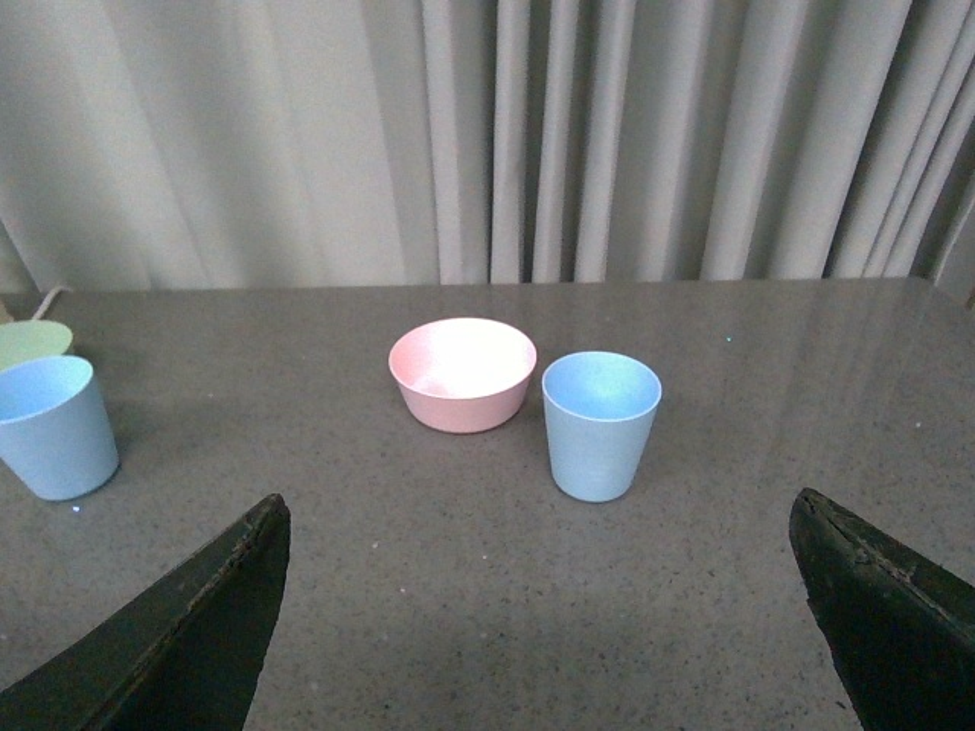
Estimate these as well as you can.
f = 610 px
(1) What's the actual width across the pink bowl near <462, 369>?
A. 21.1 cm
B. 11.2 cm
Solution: B. 11.2 cm
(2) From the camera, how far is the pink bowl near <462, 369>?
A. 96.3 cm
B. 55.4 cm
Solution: B. 55.4 cm
